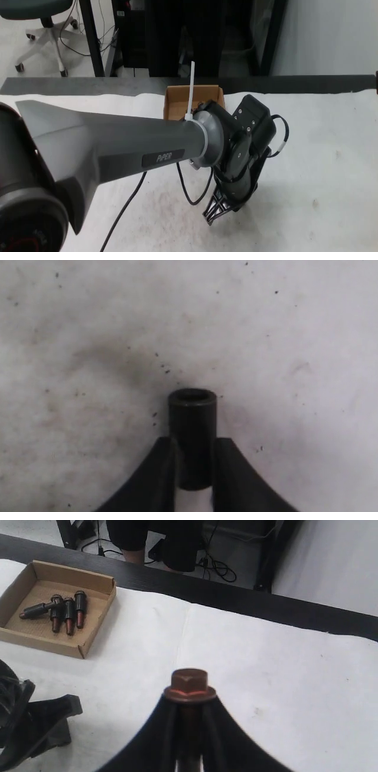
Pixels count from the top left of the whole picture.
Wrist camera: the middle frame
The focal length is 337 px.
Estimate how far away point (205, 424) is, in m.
0.116
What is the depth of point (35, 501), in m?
0.115
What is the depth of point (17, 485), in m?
0.111
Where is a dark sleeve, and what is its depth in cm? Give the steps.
Pixel: (193, 424)
Opposite edges: (192, 388), (192, 490)
Apparent span = 490 − 388 = 102 px
Real span ≈ 3.7 cm
Distance from the camera = focal length × real span ÷ apparent span = 337 × 3.7 ÷ 102 = 12.2 cm
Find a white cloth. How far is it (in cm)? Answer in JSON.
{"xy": [296, 320], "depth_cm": 15.0}
